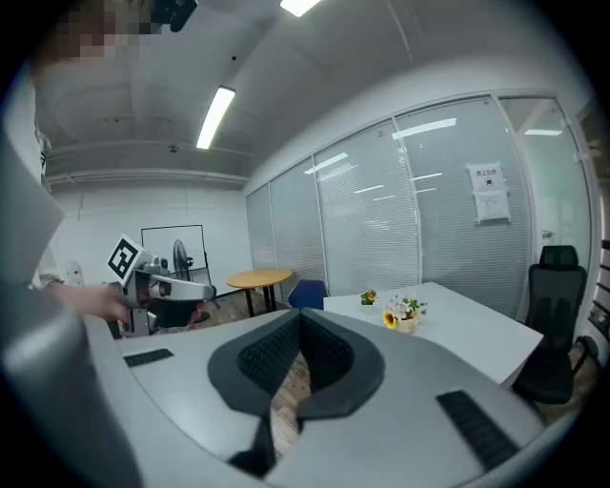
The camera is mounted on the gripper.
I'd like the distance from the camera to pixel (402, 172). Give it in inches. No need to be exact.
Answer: 46 inches.
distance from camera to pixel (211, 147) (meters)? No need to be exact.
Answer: 2.15 meters.
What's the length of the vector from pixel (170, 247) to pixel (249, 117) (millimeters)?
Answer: 2896 millimeters.
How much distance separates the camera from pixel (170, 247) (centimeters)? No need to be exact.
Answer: 215 centimeters.
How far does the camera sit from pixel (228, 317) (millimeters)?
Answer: 2252 millimeters.
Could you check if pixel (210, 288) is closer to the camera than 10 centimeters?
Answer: No.
